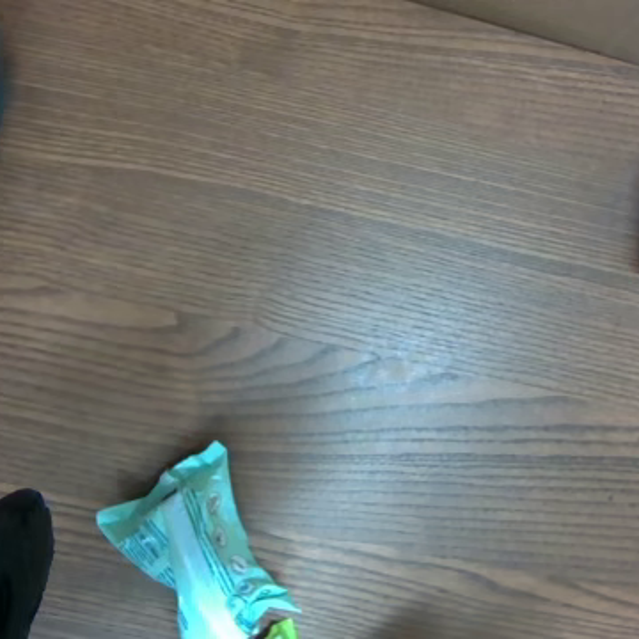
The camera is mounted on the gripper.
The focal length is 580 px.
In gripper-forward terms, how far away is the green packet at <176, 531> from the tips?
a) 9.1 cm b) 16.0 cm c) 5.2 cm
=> b
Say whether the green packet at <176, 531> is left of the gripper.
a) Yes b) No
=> a
